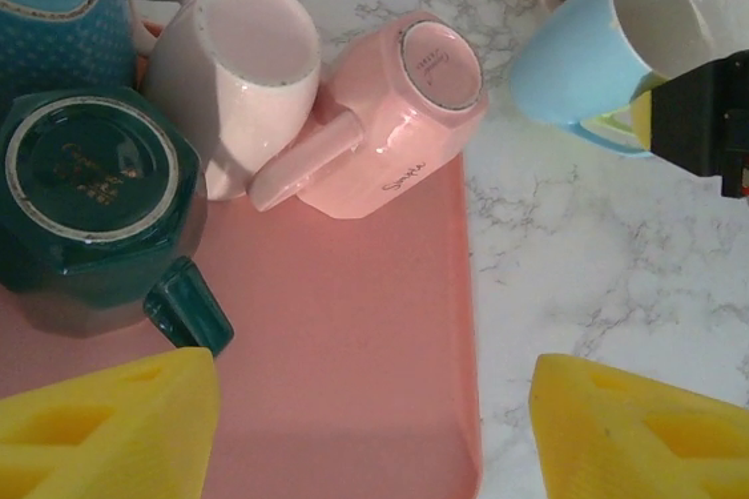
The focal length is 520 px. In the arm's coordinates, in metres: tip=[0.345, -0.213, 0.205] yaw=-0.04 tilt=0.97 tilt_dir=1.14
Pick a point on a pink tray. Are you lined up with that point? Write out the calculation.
Pink tray: pixel (347, 437)
Where the gripper would land if lowered vertically: (186, 392)
Offset right in the image ≈ 0.089 m
Offset up in the image ≈ -0.021 m
Image right, in the arm's axes = (cos(yaw), sin(yaw)) = (cos(-0.04), sin(-0.04)) = (0.999, -0.040)
Image up, in the arm's axes = (-sin(yaw), cos(yaw)) = (0.040, 0.999)
Move = offset right · image right + offset up · image up = 0.089 · (0.999, -0.040) + (-0.021) · (0.040, 0.999) = (0.088, -0.025) m
New position = tip + move = (0.345, -0.213) + (0.088, -0.025) = (0.433, -0.238) m
Length of the move = √(0.088² + (-0.025)²) = 0.091 m
Lined up (within 0.02 m)? 0.091 ≥ 0.02, so no
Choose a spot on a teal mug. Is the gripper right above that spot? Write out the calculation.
Teal mug: pixel (84, 192)
Where the gripper would land if lowered vertically: (186, 392)
Offset right in the image ≈ -0.055 m
Offset up in the image ≈ 0.053 m
Image right, in the arm's axes = (cos(yaw), sin(yaw)) = (cos(-0.04), sin(-0.04)) = (0.999, -0.040)
Image up, in the arm's axes = (-sin(yaw), cos(yaw)) = (0.040, 0.999)
Move = offset right · image right + offset up · image up = -0.055 · (0.999, -0.040) + 0.053 · (0.040, 0.999) = (-0.053, 0.055) m
New position = tip + move = (0.345, -0.213) + (-0.053, 0.055) = (0.292, -0.158) m
Length of the move = √((-0.053)² + 0.055²) = 0.076 m
Lined up (within 0.02 m)? 0.076 ≥ 0.02, so no
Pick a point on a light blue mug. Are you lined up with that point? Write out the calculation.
Light blue mug: pixel (631, 12)
Where the gripper would land if lowered vertically: (186, 392)
Offset right in the image ≈ 0.242 m
Offset up in the image ≈ 0.251 m
Image right, in the arm's axes = (cos(yaw), sin(yaw)) = (cos(-0.04), sin(-0.04)) = (0.999, -0.040)
Image up, in the arm's axes = (-sin(yaw), cos(yaw)) = (0.040, 0.999)
Move = offset right · image right + offset up · image up = 0.242 · (0.999, -0.040) + 0.251 · (0.040, 0.999) = (0.252, 0.241) m
New position = tip + move = (0.345, -0.213) + (0.252, 0.241) = (0.597, 0.028) m
Length of the move = √(0.252² + 0.241²) = 0.349 m
Lined up (within 0.02 m)? 0.349 ≥ 0.02, so no
